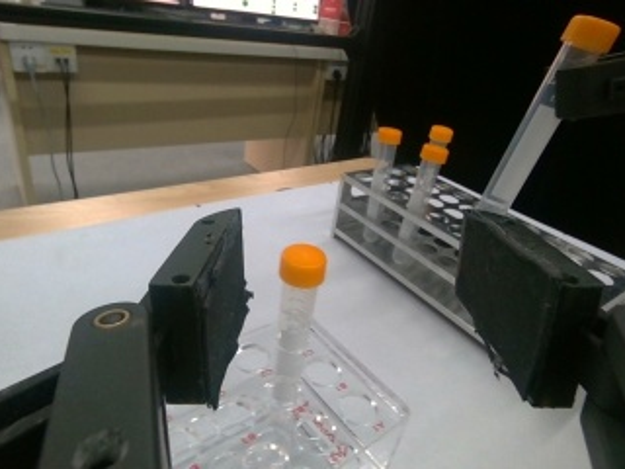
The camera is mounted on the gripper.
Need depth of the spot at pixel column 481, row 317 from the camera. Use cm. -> Roughly 9.7 cm from the viewpoint.
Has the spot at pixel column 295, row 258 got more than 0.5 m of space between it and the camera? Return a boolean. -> False
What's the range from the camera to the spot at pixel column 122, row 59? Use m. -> Depth: 1.392 m.
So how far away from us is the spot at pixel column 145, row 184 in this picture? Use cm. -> Around 207.5 cm.
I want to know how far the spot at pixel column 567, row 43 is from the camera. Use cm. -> About 19.5 cm.
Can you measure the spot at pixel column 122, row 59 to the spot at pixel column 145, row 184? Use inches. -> Best guess: 30.9 in.
